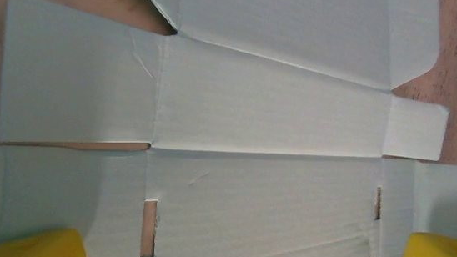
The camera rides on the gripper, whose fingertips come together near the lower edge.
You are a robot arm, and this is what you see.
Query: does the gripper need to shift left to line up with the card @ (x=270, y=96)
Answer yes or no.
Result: No.
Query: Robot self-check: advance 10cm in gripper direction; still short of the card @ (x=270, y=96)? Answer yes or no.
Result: No.
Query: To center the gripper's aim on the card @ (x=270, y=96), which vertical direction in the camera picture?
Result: Up.
